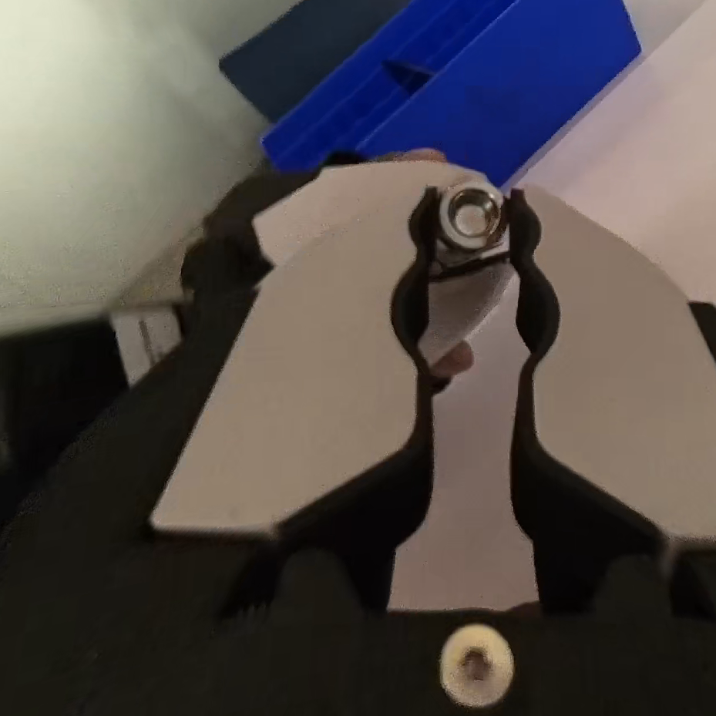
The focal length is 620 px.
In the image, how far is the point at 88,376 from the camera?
8.90 inches

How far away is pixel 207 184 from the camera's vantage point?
1347 millimetres

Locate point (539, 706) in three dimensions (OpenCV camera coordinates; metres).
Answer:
(0.014, 0.025, 0.051)

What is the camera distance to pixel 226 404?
0.081m

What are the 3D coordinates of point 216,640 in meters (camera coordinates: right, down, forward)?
(-0.010, 0.021, 0.058)

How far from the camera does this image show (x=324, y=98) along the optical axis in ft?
1.811

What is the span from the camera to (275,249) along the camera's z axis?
0.219 m

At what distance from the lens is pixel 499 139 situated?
0.410 m

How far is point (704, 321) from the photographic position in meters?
0.081

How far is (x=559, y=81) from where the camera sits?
397mm

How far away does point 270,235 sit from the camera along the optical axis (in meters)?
0.219
